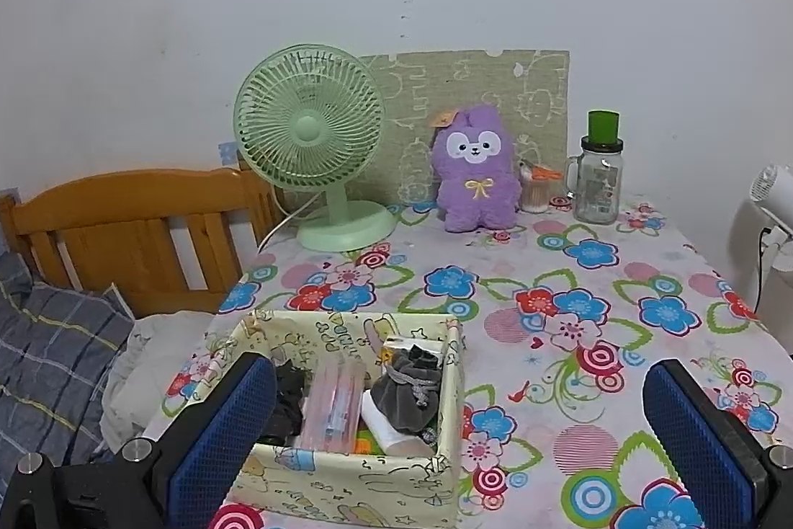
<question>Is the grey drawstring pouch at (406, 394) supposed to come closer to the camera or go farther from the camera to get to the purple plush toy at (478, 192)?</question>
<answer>farther</answer>
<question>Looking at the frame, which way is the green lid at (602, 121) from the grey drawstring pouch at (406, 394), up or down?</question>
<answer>up</answer>
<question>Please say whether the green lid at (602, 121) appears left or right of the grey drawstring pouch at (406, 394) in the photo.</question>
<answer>right</answer>
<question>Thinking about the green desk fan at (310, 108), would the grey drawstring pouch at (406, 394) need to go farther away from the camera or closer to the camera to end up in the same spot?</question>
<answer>farther</answer>
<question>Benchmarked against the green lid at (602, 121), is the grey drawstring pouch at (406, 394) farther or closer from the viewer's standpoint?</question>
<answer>closer</answer>
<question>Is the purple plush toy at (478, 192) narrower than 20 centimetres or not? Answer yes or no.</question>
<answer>yes</answer>
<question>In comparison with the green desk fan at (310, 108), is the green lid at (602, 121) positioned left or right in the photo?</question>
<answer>right</answer>
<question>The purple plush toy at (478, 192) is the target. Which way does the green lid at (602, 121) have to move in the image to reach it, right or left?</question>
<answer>left</answer>
